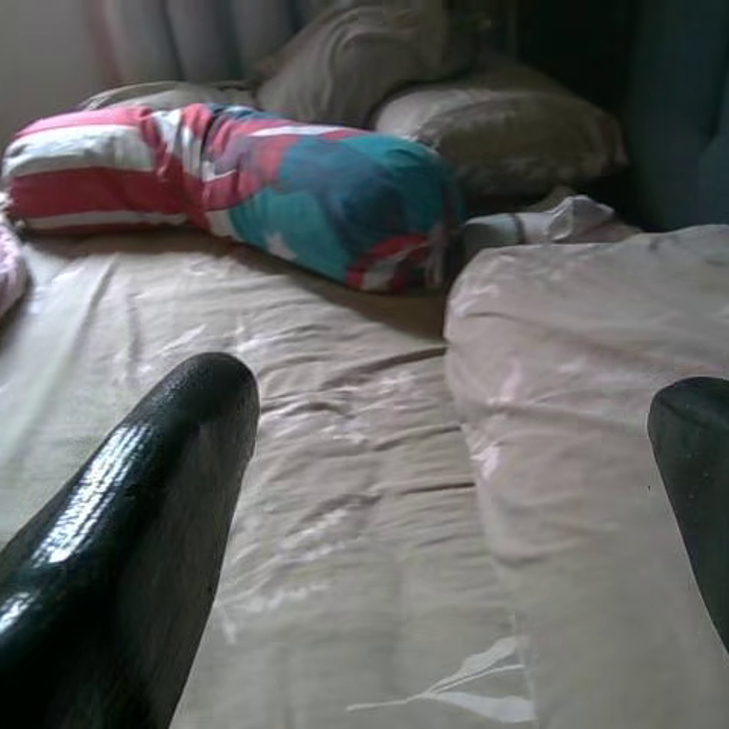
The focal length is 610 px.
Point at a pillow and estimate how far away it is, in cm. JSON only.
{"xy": [357, 205], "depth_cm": 75.0}
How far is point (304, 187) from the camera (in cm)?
78.7
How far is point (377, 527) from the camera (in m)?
0.532
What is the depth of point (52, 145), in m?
0.981
